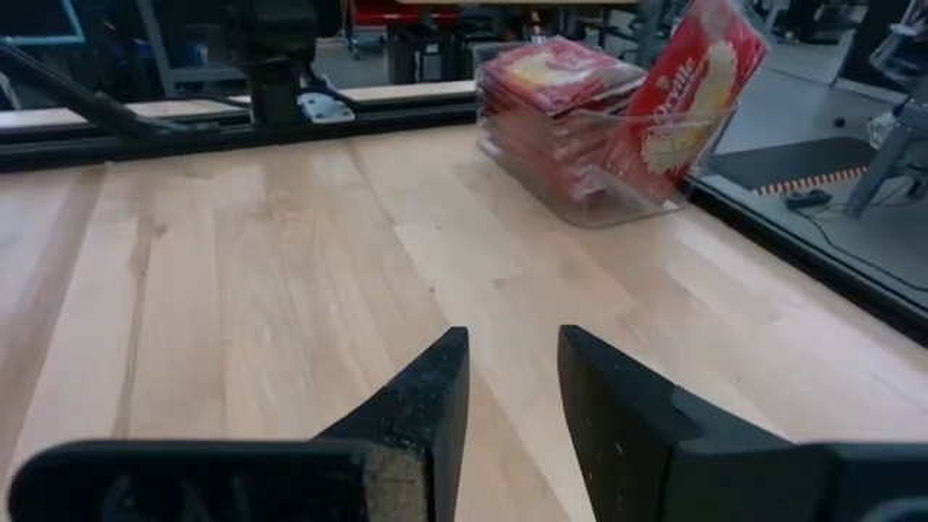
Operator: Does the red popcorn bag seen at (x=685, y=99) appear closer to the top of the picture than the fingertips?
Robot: yes
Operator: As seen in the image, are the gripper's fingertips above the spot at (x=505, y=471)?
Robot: yes
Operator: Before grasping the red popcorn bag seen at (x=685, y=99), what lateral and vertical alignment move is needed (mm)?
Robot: right by 158 millimeters and up by 48 millimeters
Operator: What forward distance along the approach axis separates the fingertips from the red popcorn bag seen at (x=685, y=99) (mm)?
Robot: 291 millimeters
